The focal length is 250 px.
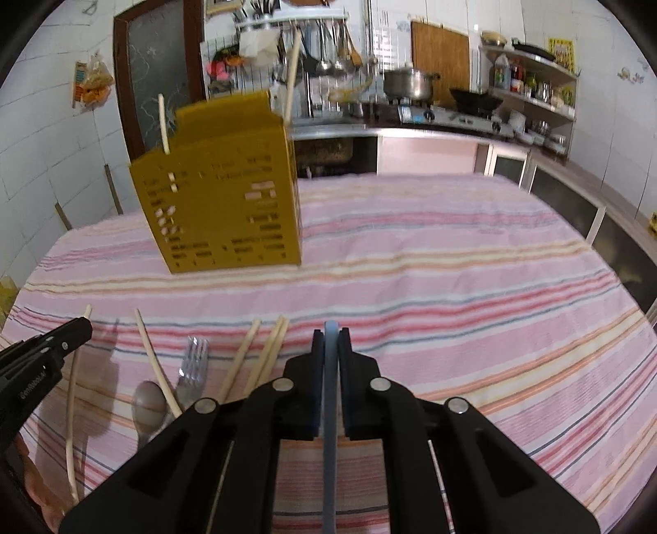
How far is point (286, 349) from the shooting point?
0.551 ft

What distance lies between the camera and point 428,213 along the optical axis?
29.5 cm

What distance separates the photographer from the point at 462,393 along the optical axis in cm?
13.2

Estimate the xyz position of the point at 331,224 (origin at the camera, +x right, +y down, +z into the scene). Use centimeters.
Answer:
(0.2, -5.1, 28.8)

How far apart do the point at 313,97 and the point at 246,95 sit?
1199mm

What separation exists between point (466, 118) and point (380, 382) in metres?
1.27

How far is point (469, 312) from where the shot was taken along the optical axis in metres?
0.18

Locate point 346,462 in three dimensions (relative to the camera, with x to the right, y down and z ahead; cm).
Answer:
(0.9, 10.5, 10.8)

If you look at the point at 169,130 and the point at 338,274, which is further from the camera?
the point at 169,130

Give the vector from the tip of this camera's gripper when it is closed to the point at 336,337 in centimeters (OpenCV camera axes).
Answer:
(0.2, -0.4, -1.1)

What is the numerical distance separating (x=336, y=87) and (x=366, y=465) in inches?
59.25

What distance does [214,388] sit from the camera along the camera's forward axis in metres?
0.14

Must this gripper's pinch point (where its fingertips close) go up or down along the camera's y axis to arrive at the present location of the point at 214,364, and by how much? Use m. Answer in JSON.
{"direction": "down", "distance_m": 0.031}

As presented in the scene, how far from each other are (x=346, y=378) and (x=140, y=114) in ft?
5.92

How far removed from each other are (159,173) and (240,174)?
77 mm

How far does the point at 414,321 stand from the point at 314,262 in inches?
4.28

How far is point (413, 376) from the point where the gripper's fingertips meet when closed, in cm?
6.4

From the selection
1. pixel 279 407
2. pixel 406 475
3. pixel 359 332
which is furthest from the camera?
pixel 359 332

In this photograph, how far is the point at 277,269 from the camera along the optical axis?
0.24 m

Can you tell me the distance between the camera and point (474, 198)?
1.077ft

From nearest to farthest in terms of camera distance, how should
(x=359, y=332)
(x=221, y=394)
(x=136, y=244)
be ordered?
(x=221, y=394) → (x=359, y=332) → (x=136, y=244)

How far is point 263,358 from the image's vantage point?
16.0cm

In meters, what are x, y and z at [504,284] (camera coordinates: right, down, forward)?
(0.165, 0.014, 0.199)

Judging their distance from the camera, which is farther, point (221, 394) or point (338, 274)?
point (338, 274)

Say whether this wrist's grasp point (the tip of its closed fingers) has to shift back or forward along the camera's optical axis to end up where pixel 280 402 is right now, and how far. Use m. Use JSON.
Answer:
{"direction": "back", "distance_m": 0.062}

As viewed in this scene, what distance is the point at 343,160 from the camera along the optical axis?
1.00m

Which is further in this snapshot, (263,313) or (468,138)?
(468,138)
